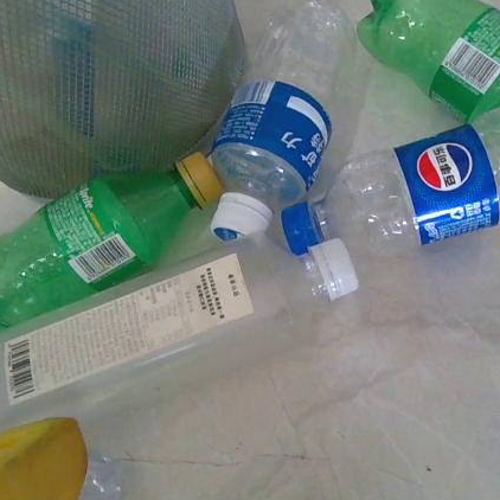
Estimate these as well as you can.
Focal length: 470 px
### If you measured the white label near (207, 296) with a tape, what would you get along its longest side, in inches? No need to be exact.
5 inches

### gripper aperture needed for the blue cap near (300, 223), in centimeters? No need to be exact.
2 centimeters

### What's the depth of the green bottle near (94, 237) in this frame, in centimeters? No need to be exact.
25 centimeters

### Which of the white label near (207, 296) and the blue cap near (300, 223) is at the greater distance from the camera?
the blue cap

